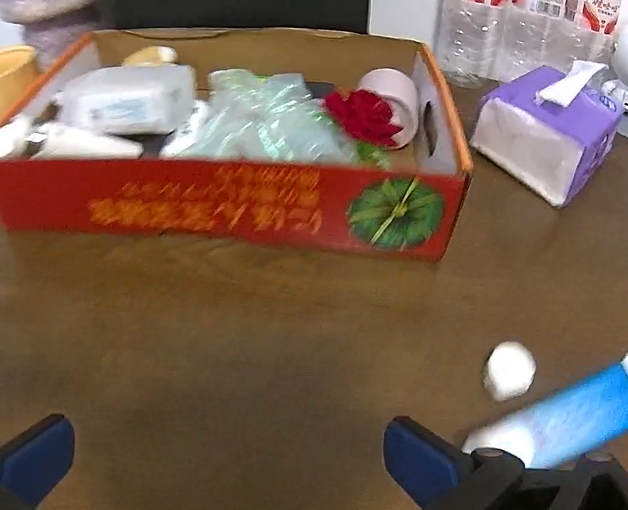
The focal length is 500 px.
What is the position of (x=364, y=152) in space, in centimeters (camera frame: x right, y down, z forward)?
(3.6, -7.1, 34.4)

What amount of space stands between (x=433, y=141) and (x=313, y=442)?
236 millimetres

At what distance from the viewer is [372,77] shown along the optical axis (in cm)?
40.5

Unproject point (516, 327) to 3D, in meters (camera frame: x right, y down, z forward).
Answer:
(0.127, 0.042, 0.292)

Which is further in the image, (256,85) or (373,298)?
(256,85)

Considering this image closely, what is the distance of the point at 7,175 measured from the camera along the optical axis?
285 millimetres

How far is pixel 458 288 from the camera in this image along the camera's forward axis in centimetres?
31.1

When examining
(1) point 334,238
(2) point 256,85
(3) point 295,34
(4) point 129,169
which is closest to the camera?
(4) point 129,169

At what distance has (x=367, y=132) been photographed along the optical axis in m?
0.34

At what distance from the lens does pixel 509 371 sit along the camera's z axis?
257mm

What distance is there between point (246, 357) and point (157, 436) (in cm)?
6.5

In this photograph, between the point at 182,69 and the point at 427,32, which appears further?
the point at 427,32

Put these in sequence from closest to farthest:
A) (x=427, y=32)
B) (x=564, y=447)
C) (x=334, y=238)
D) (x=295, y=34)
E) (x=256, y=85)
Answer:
1. (x=564, y=447)
2. (x=334, y=238)
3. (x=256, y=85)
4. (x=295, y=34)
5. (x=427, y=32)

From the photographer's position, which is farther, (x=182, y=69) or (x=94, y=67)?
(x=94, y=67)

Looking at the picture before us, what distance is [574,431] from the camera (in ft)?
0.72

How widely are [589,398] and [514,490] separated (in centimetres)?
19.7

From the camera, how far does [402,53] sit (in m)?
0.44

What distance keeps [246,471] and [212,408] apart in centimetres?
3.9

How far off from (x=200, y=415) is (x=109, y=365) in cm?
6.2

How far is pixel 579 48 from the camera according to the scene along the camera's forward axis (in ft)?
1.56

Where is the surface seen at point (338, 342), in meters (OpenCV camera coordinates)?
(0.014, 0.048, 0.276)

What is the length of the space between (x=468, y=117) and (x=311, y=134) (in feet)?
0.76

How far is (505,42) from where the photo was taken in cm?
50.0
